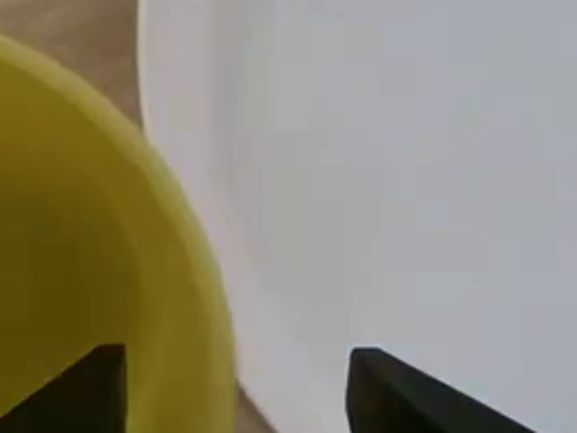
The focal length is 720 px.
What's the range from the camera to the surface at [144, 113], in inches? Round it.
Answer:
7 in from the camera.
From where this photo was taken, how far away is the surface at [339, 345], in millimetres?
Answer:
Approximately 190 mm.
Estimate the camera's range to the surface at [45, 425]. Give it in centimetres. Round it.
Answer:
Approximately 7 cm.
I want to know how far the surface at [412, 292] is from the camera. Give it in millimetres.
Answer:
Close to 196 mm.
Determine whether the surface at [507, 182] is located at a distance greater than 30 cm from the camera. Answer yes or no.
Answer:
No
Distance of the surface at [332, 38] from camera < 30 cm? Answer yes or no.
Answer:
Yes
